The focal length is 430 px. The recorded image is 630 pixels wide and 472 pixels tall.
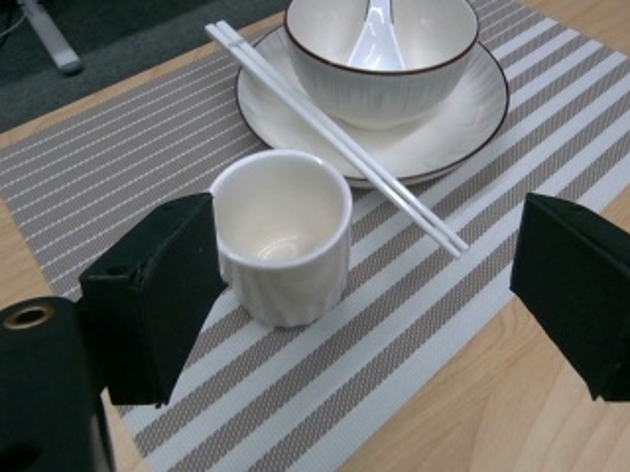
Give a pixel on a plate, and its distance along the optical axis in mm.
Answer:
(457, 122), 289 mm

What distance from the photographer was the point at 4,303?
24.4cm

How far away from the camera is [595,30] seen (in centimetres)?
36.2

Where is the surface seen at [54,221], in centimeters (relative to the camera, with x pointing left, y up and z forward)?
(16.0, 0.9, 27.3)

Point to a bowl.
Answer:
(398, 67)

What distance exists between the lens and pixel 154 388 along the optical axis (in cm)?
7.8

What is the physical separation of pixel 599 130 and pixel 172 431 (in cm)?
33.3

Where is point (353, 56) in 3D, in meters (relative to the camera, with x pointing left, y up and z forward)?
(-0.026, 0.122, 0.287)

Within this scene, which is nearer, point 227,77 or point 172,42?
point 227,77

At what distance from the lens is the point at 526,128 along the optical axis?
0.299 m

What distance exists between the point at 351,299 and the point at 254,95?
157 mm

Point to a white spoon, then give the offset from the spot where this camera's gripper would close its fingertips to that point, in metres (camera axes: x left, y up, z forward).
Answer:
[378,30], offset (-0.031, 0.133, 0.175)

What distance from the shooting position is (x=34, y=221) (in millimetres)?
274

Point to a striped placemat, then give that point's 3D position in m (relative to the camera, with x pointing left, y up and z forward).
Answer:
(339, 325), at (-0.013, -0.047, 0.225)

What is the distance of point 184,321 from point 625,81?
38.9 centimetres

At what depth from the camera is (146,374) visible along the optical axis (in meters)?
0.077

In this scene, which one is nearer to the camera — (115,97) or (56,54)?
(115,97)

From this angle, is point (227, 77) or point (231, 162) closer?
point (231, 162)

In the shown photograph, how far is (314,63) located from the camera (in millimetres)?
234

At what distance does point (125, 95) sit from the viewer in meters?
0.337

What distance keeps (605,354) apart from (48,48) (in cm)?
179.0
